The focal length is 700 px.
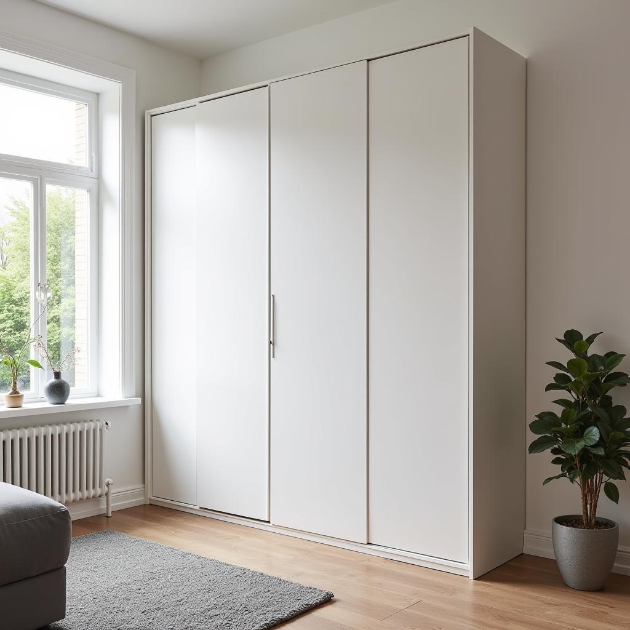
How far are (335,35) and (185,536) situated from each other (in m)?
2.90

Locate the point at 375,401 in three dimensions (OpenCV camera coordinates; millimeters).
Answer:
(291, 415, 3355)

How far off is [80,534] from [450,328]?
7.26 feet

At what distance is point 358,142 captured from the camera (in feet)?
11.1

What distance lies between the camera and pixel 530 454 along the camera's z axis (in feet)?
11.2

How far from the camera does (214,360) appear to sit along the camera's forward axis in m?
4.00

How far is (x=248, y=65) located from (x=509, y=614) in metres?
3.46

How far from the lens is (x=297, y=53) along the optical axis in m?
4.20

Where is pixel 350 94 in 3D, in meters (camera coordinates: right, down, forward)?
(0.17, -1.08, 3.43)

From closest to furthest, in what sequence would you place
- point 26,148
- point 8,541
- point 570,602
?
1. point 8,541
2. point 570,602
3. point 26,148

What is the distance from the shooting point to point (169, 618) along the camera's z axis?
2598 millimetres

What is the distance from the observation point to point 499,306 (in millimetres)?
3195

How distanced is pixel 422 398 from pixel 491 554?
0.76 meters

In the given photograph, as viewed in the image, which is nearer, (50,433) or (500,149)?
(500,149)

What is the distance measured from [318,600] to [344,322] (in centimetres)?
130

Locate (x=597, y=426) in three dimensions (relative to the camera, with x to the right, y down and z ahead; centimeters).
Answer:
(116, 46, 287)

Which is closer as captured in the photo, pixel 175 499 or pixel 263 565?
pixel 263 565

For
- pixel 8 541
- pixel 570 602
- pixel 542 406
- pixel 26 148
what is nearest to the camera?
pixel 8 541

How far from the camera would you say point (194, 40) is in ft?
14.3

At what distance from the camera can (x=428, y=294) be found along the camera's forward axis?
318 centimetres

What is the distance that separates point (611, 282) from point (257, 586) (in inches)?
80.5

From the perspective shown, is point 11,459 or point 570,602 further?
point 11,459

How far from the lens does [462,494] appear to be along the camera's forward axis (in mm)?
3074
